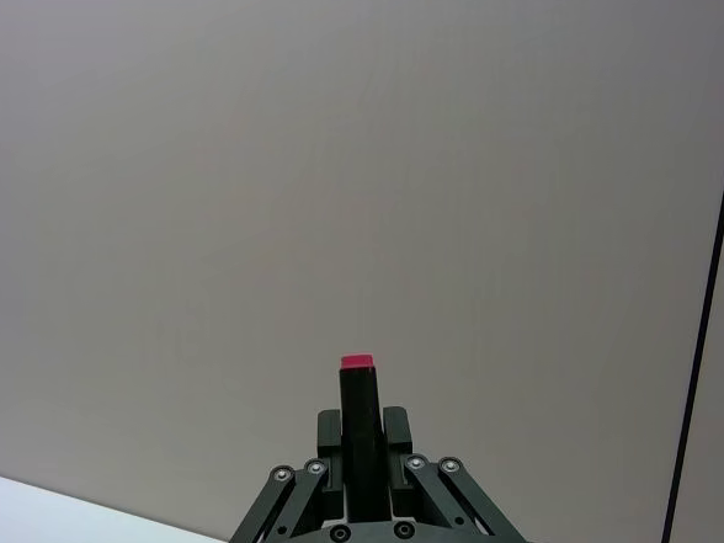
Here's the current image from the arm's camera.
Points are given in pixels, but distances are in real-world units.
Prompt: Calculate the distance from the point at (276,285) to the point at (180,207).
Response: roughly 10.3 cm

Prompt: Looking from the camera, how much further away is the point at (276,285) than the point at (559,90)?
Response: roughly 7.5 cm

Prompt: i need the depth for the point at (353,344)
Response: roughly 36.3 cm

